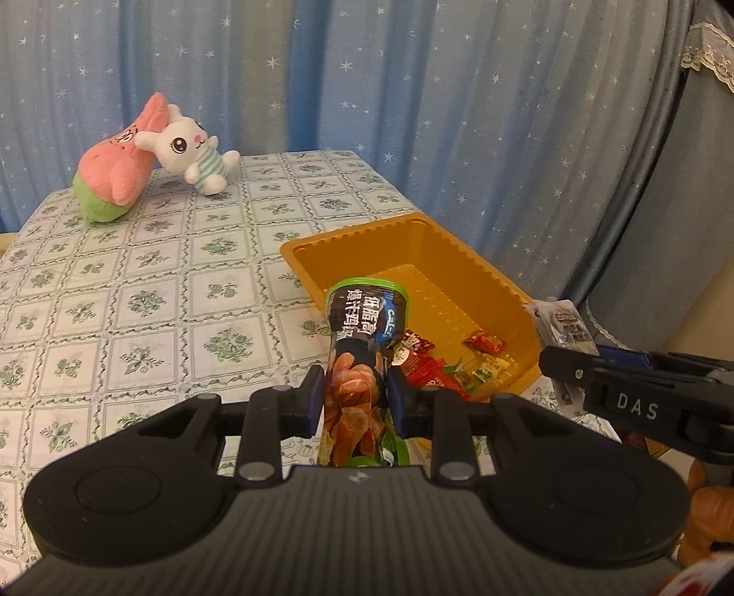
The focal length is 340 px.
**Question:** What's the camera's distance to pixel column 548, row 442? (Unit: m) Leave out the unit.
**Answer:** 0.064

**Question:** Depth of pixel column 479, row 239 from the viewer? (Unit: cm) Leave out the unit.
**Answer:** 100.1

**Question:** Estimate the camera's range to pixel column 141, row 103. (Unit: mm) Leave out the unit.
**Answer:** 684

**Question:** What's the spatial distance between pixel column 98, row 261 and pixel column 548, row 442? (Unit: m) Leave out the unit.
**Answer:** 0.540

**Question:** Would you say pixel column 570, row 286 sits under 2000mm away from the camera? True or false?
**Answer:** True.

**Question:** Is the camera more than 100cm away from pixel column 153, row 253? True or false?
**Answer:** False.

